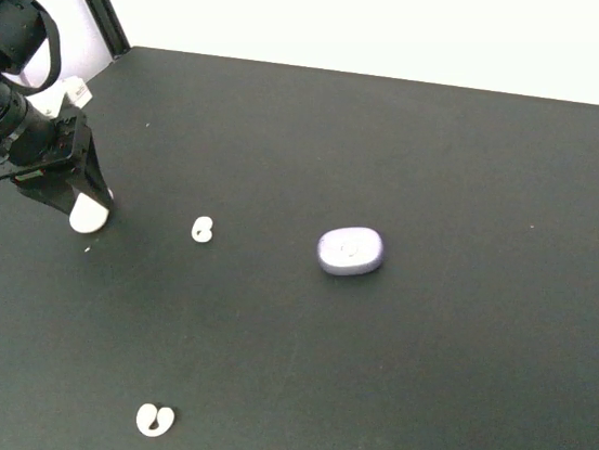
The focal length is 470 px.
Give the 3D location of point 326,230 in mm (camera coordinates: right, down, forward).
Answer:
(28, 6, 483)

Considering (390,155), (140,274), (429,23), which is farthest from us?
(429,23)

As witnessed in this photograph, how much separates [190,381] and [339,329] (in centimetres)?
13.3

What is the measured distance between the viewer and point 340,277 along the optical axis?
441mm

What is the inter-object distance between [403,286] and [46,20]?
1.329ft

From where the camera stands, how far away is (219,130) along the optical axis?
2.089ft

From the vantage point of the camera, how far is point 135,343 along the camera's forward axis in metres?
0.429

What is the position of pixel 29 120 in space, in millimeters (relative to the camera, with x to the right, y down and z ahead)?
(-250, -96, 442)

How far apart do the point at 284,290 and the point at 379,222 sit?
0.399 feet

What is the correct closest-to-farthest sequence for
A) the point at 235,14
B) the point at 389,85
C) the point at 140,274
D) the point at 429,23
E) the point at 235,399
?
1. the point at 235,399
2. the point at 140,274
3. the point at 429,23
4. the point at 389,85
5. the point at 235,14

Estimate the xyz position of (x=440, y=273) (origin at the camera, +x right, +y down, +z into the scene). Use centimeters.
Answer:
(13.0, 4.5, 42.6)

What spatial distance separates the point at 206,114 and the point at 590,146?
0.487 m

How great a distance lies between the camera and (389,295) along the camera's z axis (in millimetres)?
419

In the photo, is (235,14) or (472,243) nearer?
(472,243)

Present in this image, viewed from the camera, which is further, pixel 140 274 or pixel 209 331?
pixel 140 274

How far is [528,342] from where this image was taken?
1.211ft

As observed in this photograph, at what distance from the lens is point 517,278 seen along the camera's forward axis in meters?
0.411

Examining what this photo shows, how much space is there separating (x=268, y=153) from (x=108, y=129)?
258 mm

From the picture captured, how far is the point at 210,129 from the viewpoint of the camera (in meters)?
0.640

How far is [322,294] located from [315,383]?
8.5cm

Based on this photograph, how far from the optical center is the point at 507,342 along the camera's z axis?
372 mm

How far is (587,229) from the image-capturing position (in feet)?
1.424

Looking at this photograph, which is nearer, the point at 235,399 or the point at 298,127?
the point at 235,399
